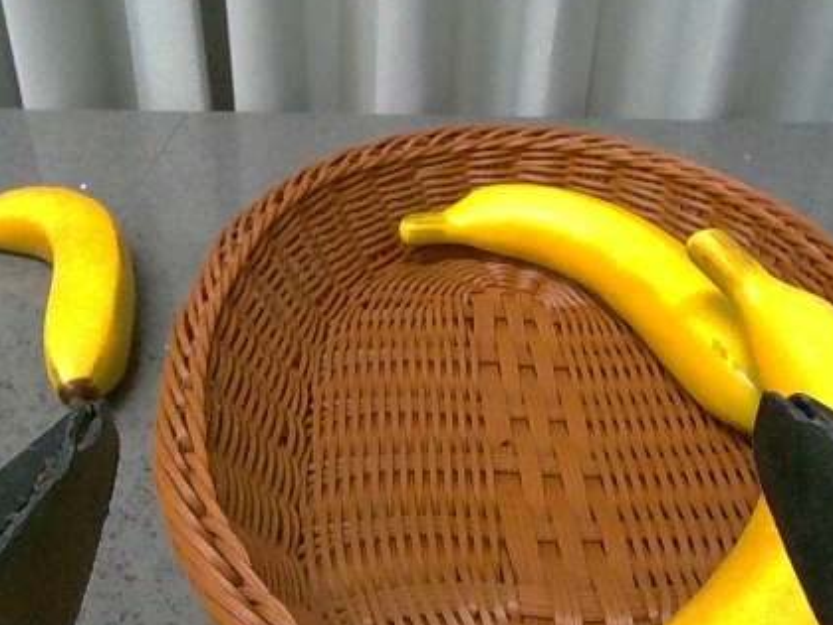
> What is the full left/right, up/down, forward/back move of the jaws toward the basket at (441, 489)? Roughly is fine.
2cm to the right, 15cm down and 12cm forward in the hand's frame.
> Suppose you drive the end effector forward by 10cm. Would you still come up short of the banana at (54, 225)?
yes
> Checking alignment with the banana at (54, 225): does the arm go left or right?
left
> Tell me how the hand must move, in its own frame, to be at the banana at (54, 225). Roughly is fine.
The TCP reaches the banana at (54, 225) after a tool-frame translation of 16cm to the left, 13cm down and 28cm forward.
